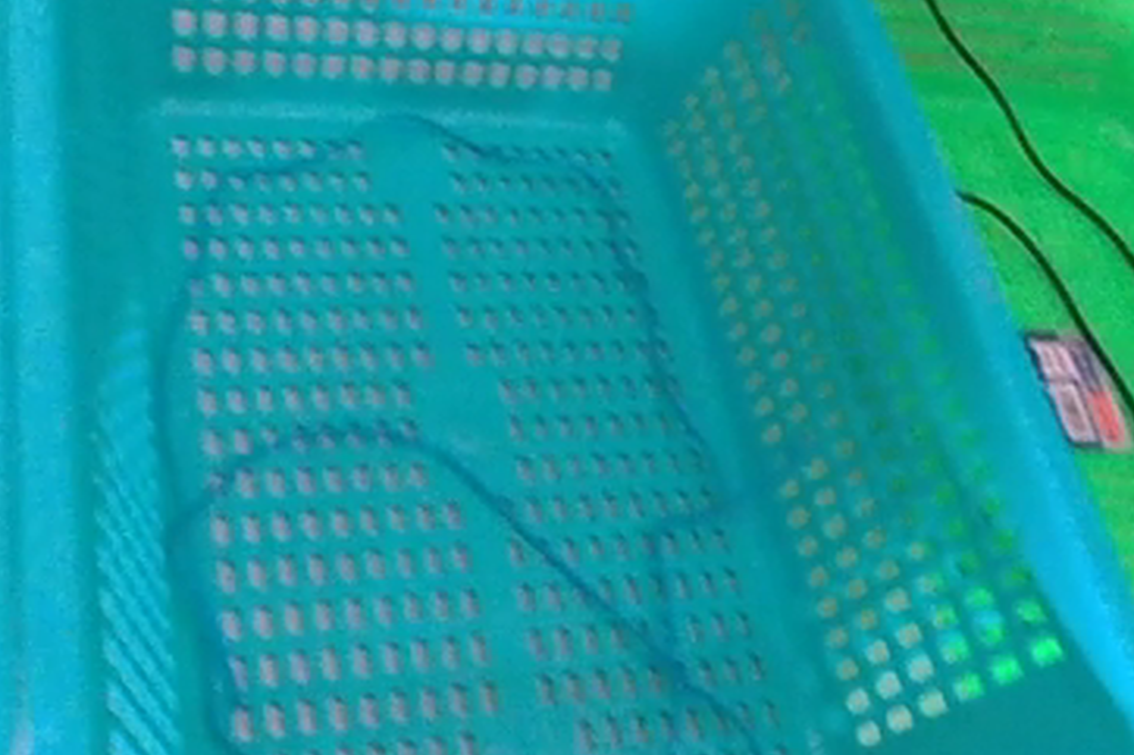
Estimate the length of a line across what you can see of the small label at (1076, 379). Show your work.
Real size ≈ 5.2 cm
Opposite edges: (1057, 334), (1107, 449)
Apparent size = √((1107 - 1057)² + (449 - 334)²) = 125 px
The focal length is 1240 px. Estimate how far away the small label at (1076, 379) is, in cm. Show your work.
Distance from the camera = focal length × real size / apparent size = 1240 × 5.2 / 125 = 51.6 cm
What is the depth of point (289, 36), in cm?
43.1
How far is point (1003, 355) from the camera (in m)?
0.34
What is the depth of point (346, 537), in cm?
37.6
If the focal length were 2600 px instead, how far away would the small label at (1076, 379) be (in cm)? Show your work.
Distance from the camera = focal length × real size / apparent size = 2600 × 5.2 / 125 = 108.2 cm
